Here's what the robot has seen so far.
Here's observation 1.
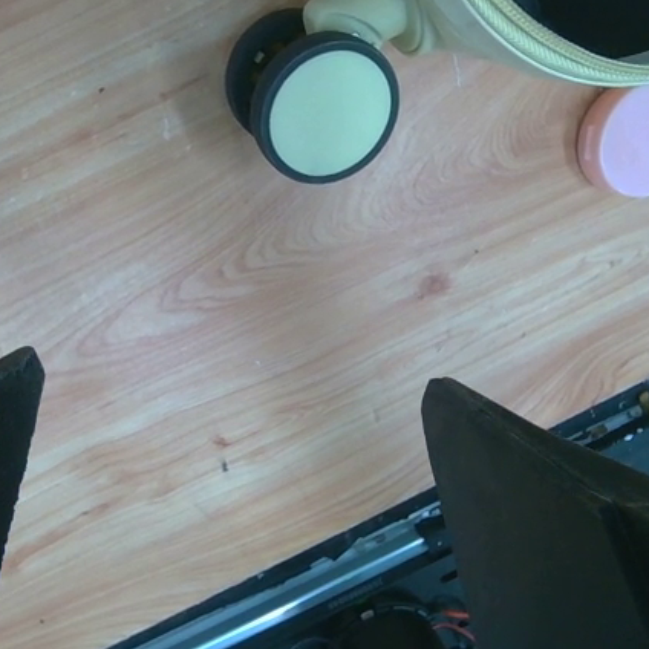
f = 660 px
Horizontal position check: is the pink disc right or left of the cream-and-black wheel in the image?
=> right
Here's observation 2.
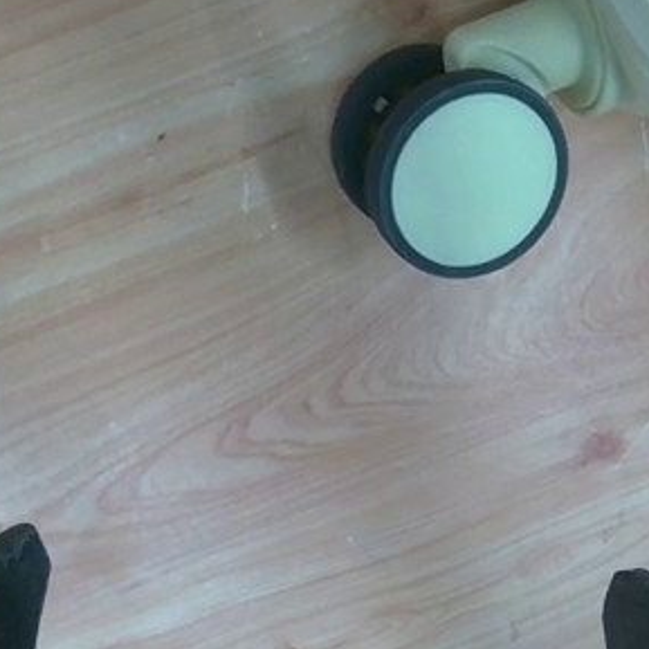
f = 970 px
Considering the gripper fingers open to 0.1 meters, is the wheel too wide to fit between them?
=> nope
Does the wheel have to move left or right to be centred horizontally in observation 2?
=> left
